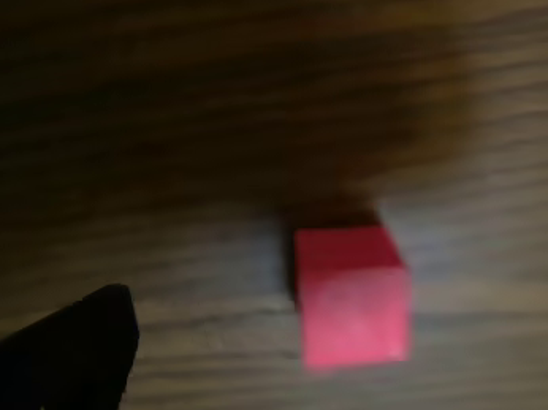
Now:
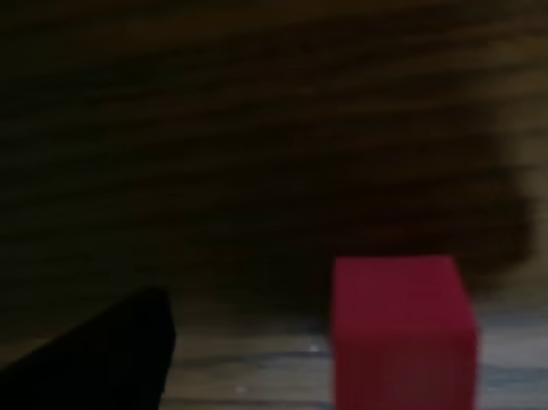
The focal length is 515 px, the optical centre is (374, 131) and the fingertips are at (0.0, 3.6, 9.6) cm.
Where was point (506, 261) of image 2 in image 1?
[424, 230]
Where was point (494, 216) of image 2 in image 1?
[413, 196]
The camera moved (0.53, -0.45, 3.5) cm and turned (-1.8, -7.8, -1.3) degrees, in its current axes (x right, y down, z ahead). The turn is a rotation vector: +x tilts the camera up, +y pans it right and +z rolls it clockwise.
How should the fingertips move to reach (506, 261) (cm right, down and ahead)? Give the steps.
Match in image 1: (424, 230)
Lens distortion: small
Corrected for the turn = (424, 230) rotated by (1.8, 7.8, 1.3) degrees = (494, 217)
Shift in y = 217 − 261 = -44 px
Pixels from centre = 217 − 131 = 86 px
Depth = (focal length × move down − pixels from centre × move ahead) ÷ shift = (515 × (-0.45) − 86 × 3.5) ÷ (-44) = (-231.75 − 301) ÷ (-44) = -532.75 ÷ (-44) = 12.1 cm
Right of the camera = (x − centre x) × depth ÷ focal length = (506 − 374) × 12.1 ÷ 515 = 3.1 cm
Down from the camera = (y − centre y) × depth ÷ focal length = (261 − 131) × 12.1 ÷ 515 = 3.1 cm
Offset = (right, down, depth) − fingertips = (3.1, 3.1, 12.1) − (0.0, 3.6, 9.6) = (3.1, -0.5, 2.5) cm
Is that point where the fingertips would close? no
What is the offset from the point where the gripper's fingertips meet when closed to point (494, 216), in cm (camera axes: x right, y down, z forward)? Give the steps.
Match in image 1: (413, 196)
Lens distortion: small
Corrected for the turn = (413, 196) rotated by (1.8, 7.8, 1.3) degrees = (483, 182)
Shift in y = 182 − 216 = -34 px
Pixels from centre = 182 − 131 = 51 px
Depth = (focal length × move down − pixels from centre × move ahead) ÷ shift = (515 × (-0.45) − 51 × 3.5) ÷ (-34) = (-231.75 − 178.5) ÷ (-34) = -410.25 ÷ (-34) = 12.1 cm
Right of the camera = (x − centre x) × depth ÷ focal length = (494 − 374) × 12.1 ÷ 515 = 2.8 cm
Down from the camera = (y − centre y) × depth ÷ focal length = (216 − 131) × 12.1 ÷ 515 = 2.0 cm
Offset = (right, down, depth) − fingertips = (2.8, 2.0, 12.1) − (0.0, 3.6, 9.6) = (2.8, -1.6, 2.5) cm
Is that point where the fingertips would close? no
